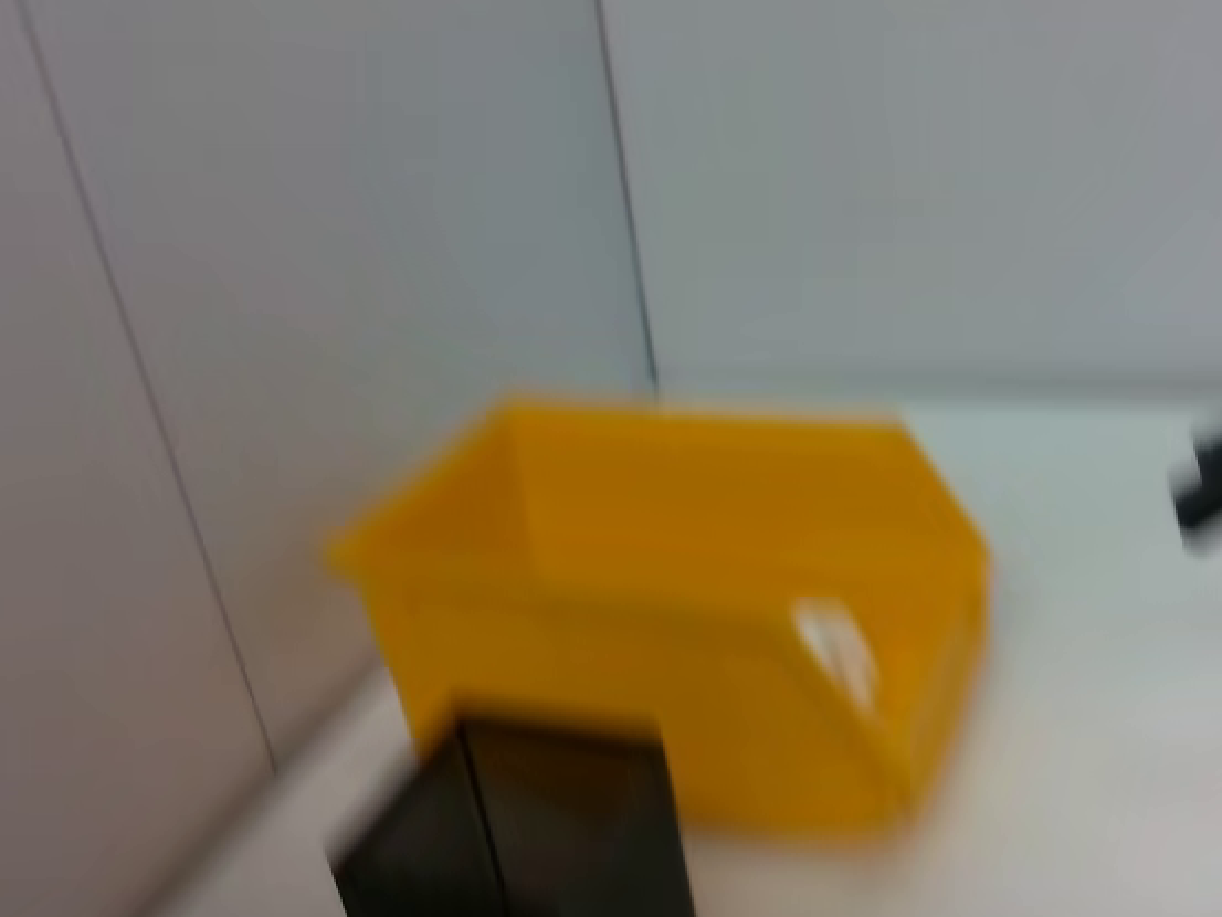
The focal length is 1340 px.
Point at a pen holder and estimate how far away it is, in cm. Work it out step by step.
Pixel: (524, 834)
Edges: (359, 834), (679, 834)
Apparent span = 679 − 359 = 320 px
True span ≈ 9.5 cm
Distance = focal length × true span ÷ apparent span = 1340 × 9.5 ÷ 320 = 39.8 cm
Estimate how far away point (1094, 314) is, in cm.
76.9
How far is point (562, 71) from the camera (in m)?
0.758
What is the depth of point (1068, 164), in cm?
74.1
